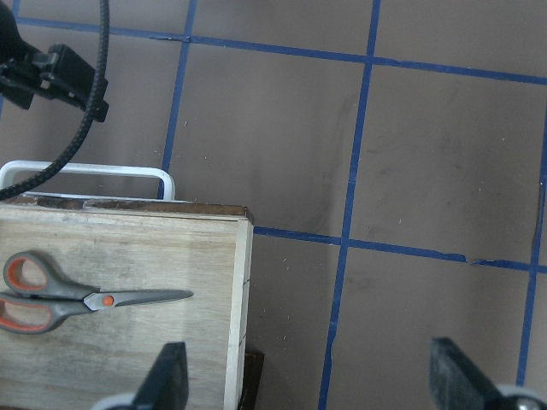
[request] Give me the depth of the scissors at (78, 295). Reply in plain English.
[reply] The camera sees the scissors at (78, 295) at a depth of 38.7 centimetres.
[request] How far does the point at (79, 18) lie from the point of view of this shot? Reply in plain English.
[reply] The point at (79, 18) sits 53.4 centimetres from the camera.
[request] Can you tell how far the drawer at (172, 257) is from the camera? Reply in plain English.
[reply] The camera sees the drawer at (172, 257) at a depth of 39.7 centimetres.
[request] Range to the point at (272, 122)? Reply in plain English.
[reply] In camera coordinates, the point at (272, 122) has a depth of 51.9 centimetres.
[request] is the point at (523, 107) closer than 90 centimetres to the camera
[reply] Yes
[request] Give me the depth of the point at (446, 169). Reply in plain English.
[reply] The distance between the camera and the point at (446, 169) comes out to 50.8 centimetres.
[request] Say the depth of the point at (418, 381). Reply in plain English.
[reply] The z-distance from the camera to the point at (418, 381) is 50.0 centimetres.
